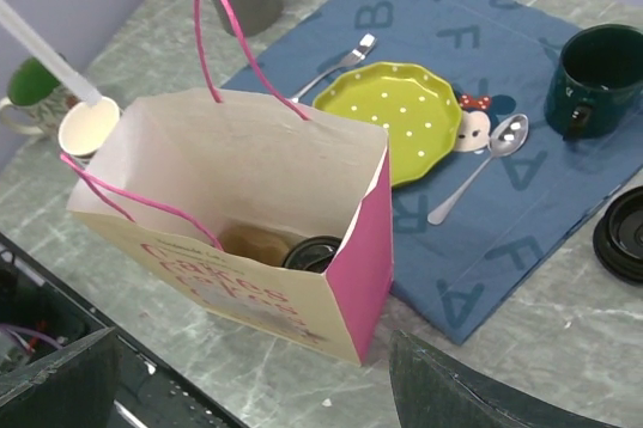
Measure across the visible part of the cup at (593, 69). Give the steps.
Actual size ~ 11.4 cm
Edges: (593, 28), (593, 136)
Apparent size = 136 - 28 = 108 px
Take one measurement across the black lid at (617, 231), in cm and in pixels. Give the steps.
Actual size ~ 7.8 cm
Edges: (617, 199), (617, 276)
Apparent size = 276 - 199 = 77 px
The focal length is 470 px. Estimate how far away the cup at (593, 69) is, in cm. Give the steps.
Depth = focal length * actual size / apparent size = 470 * 11.4 / 108 = 49.6 cm
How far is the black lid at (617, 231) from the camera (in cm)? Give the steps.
Depth = focal length * actual size / apparent size = 470 * 7.8 / 77 = 47.6 cm
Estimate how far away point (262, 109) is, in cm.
36.0
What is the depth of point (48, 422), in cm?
10.3
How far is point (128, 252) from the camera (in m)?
0.429
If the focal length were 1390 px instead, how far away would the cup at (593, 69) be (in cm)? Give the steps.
Depth = focal length * actual size / apparent size = 1390 * 11.4 / 108 = 146.7 cm
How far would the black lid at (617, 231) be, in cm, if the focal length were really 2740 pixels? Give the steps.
Depth = focal length * actual size / apparent size = 2740 * 7.8 / 77 = 277.6 cm
